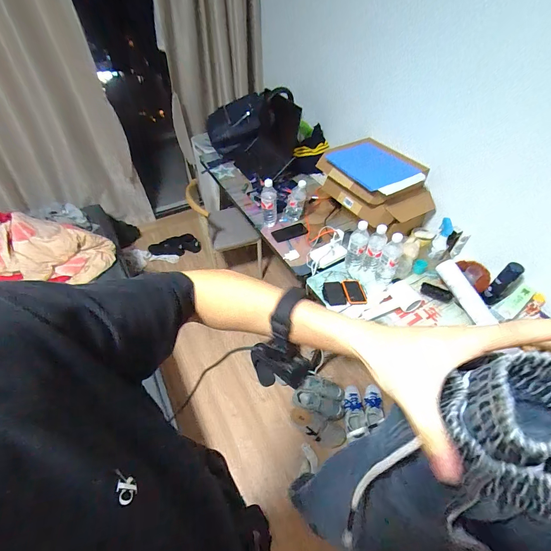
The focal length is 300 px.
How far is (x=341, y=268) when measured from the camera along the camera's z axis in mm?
1196

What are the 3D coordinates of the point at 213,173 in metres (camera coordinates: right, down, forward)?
(-0.343, -0.563, 1.644)

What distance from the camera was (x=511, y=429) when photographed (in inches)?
6.97

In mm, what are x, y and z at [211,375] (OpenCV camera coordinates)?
(-347, 541, 1610)

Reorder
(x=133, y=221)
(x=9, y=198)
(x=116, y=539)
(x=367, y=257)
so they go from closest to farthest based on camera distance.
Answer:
1. (x=116, y=539)
2. (x=367, y=257)
3. (x=9, y=198)
4. (x=133, y=221)

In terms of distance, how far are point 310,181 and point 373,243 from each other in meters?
0.71

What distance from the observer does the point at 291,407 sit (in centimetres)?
148.4

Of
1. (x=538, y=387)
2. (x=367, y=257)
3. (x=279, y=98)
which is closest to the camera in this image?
(x=538, y=387)

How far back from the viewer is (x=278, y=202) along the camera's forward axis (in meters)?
1.51

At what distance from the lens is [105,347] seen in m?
0.27

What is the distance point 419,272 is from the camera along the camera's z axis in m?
1.16

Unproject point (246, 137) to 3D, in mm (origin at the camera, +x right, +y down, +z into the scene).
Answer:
(-170, -800, 1730)

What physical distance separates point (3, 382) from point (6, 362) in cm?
1.3

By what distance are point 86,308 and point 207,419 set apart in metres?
1.43

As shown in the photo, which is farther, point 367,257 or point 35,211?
point 35,211

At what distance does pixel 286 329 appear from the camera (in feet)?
1.08

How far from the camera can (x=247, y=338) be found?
5.720 ft

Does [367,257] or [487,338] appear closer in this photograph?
[487,338]

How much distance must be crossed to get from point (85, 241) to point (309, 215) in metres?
1.17

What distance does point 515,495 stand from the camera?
198 mm

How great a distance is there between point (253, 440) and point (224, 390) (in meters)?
0.29

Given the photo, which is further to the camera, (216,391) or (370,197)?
(216,391)

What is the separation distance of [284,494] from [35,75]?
2.29 meters
